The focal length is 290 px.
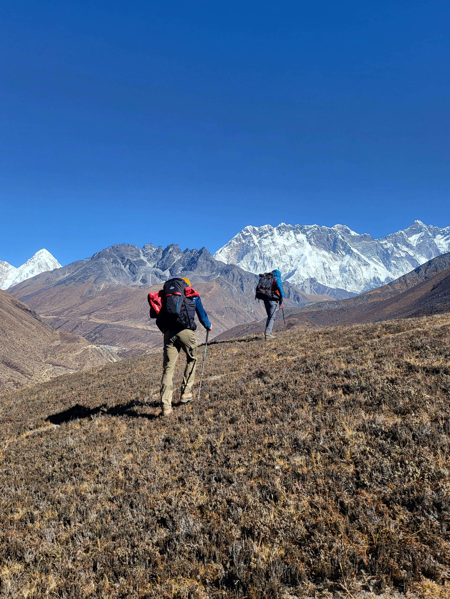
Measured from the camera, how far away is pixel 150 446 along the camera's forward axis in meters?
6.14

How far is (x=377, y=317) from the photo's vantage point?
66000 millimetres

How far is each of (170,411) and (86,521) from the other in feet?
11.4

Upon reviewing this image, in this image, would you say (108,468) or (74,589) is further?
(108,468)

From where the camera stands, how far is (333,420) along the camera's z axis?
5570mm

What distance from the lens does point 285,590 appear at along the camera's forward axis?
2.71 meters

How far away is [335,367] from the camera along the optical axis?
8.39 m

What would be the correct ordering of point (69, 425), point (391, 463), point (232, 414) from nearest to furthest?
point (391, 463), point (232, 414), point (69, 425)

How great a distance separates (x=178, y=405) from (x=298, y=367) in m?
4.00

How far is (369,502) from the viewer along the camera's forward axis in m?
3.46

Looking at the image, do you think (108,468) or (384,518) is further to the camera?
(108,468)

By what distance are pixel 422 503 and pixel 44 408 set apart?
13269mm

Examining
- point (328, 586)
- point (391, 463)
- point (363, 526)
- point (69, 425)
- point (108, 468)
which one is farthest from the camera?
point (69, 425)

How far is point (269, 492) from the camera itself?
4031mm

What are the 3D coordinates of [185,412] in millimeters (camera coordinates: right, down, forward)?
(-1056, 2983, 7754)

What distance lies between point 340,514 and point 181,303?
16.7 ft

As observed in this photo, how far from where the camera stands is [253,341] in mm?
17828

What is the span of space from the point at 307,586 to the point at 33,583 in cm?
296

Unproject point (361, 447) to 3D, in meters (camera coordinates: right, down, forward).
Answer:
(2.10, 2.27, 4.50)

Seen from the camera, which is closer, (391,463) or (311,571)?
(311,571)

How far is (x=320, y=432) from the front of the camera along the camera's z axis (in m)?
5.23

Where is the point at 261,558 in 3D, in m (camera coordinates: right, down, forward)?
(0.38, 2.72, 3.07)

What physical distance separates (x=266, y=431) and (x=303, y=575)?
2975mm
